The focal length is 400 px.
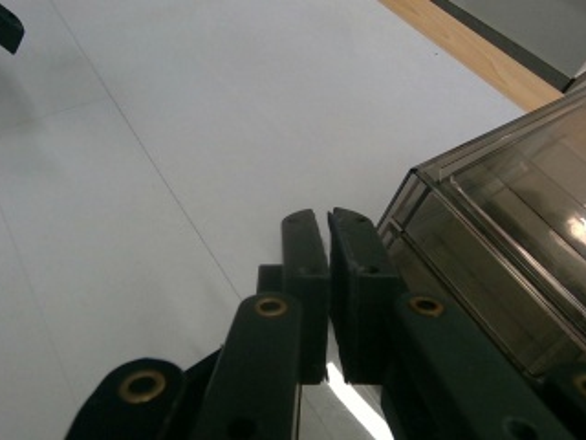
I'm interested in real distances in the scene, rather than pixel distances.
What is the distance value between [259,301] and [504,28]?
175.8cm

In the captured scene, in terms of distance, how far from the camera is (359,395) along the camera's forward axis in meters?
0.202

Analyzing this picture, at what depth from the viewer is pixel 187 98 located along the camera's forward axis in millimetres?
304

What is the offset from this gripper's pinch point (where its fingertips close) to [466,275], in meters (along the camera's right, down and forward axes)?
(0.061, 0.016, 0.044)

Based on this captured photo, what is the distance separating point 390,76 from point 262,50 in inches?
4.56

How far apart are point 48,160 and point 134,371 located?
0.812ft

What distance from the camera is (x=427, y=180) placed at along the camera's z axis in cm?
15.0

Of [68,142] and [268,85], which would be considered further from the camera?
[268,85]

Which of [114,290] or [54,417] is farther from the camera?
[114,290]

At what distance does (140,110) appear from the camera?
29.1cm

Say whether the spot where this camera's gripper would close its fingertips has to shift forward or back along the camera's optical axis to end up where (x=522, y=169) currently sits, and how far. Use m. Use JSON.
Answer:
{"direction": "forward", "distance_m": 0.060}

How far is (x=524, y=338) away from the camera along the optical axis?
13.5 centimetres

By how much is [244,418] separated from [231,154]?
24.3 centimetres

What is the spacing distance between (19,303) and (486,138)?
24.0 centimetres

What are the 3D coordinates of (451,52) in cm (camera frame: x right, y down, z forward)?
(16.8, -17.9, 42.4)

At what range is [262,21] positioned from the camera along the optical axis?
375 millimetres

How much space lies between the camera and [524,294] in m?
0.138

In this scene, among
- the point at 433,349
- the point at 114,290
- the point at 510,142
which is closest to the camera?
the point at 433,349

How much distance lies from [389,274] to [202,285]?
0.165 m

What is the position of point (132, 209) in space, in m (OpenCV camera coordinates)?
(-0.099, -0.006, 0.244)

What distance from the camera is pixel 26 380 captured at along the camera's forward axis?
186 mm

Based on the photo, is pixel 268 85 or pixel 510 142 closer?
pixel 510 142

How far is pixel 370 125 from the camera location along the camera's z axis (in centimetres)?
31.6

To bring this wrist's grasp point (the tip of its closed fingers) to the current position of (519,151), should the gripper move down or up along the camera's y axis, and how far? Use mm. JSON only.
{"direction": "up", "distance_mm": 36}

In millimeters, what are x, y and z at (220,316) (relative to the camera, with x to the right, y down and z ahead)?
(-39, 52, 215)

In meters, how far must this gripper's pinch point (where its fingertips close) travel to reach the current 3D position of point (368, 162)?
0.193

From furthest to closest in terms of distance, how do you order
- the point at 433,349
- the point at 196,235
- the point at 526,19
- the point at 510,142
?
the point at 526,19
the point at 196,235
the point at 510,142
the point at 433,349
